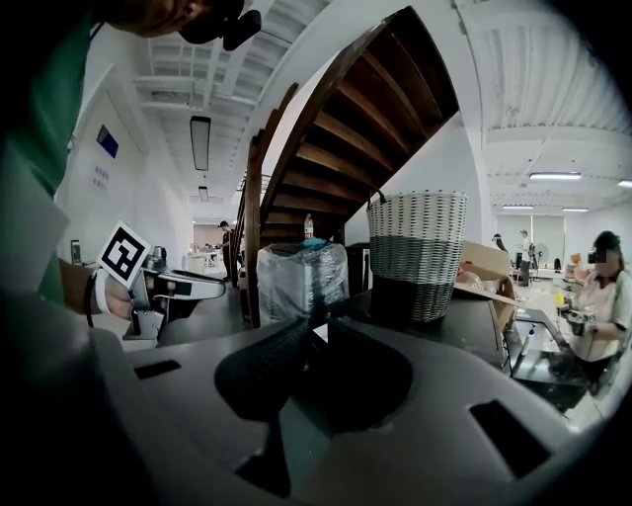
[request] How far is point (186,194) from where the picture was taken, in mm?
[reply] 3462
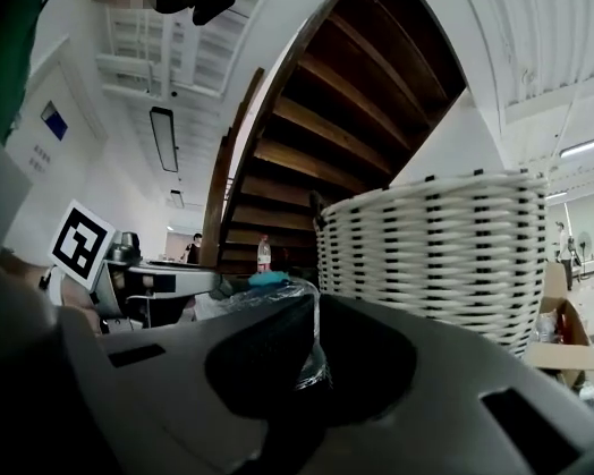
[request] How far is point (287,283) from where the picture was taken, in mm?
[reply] 780
